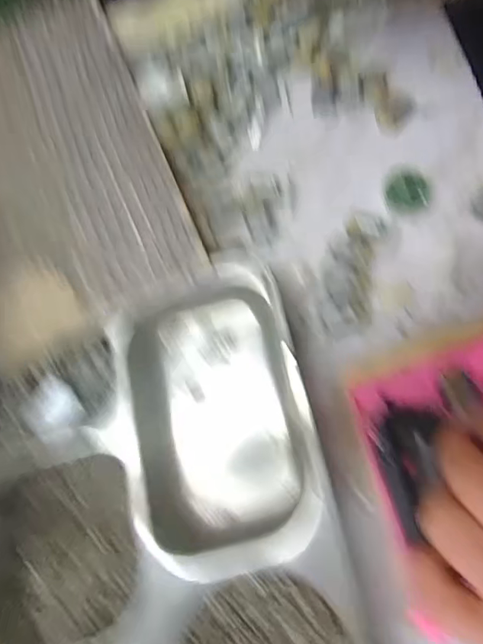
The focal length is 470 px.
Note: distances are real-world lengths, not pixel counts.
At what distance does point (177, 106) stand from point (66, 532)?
291 millimetres

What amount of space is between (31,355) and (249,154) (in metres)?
0.208

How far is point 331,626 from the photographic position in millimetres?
261

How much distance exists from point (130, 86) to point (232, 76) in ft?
0.254

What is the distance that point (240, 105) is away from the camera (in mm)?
349

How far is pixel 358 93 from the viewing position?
0.338 m

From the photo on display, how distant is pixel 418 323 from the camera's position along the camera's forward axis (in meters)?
0.309

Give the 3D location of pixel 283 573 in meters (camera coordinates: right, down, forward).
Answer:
(0.025, 0.135, 0.274)

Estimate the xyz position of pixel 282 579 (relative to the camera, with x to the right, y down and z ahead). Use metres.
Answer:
(0.025, 0.138, 0.273)

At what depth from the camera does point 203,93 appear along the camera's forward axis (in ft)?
1.132

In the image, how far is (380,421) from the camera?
26.8 centimetres

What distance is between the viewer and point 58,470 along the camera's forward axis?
321 millimetres

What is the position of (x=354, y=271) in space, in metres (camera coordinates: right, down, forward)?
(0.080, -0.037, 0.319)

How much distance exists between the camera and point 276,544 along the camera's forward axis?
0.279 metres

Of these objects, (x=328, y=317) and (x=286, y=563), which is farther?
(x=328, y=317)

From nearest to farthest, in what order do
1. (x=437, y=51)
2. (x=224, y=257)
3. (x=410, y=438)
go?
1. (x=410, y=438)
2. (x=224, y=257)
3. (x=437, y=51)

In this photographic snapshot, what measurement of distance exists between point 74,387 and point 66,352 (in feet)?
0.075

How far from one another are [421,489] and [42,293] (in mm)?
256

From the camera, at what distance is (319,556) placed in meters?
0.272

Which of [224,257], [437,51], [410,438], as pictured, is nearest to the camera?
[410,438]

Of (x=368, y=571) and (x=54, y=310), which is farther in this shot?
(x=54, y=310)

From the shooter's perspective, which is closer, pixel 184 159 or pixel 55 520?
pixel 55 520

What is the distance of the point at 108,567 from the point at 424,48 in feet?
1.407
